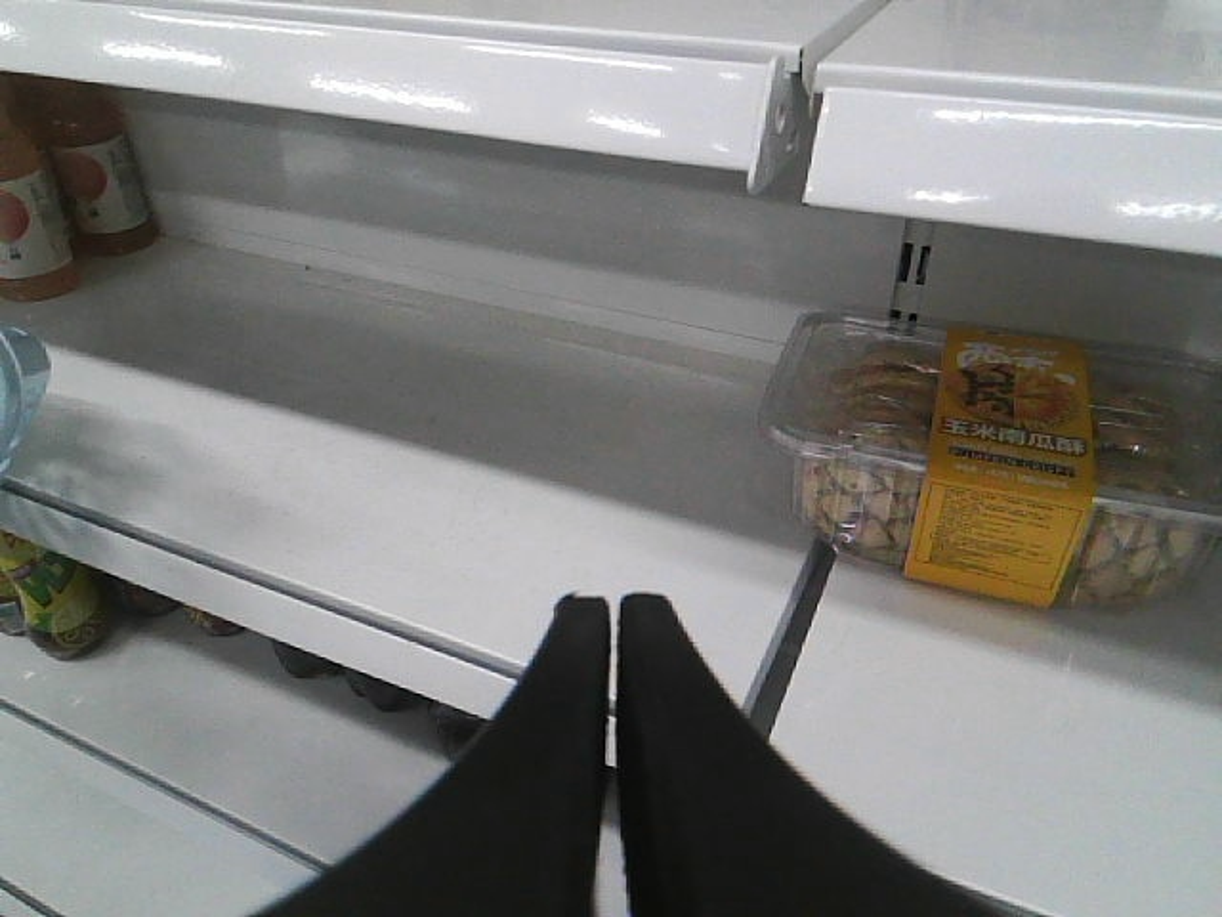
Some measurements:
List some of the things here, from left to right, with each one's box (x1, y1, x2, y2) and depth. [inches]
1. orange juice bottle: [0, 82, 78, 300]; 32.4 in
2. green yellow bottle: [0, 533, 109, 659]; 32.7 in
3. orange juice bottle: [19, 78, 158, 256]; 32.6 in
4. clear plastic cookie container: [762, 315, 1222, 606]; 19.7 in

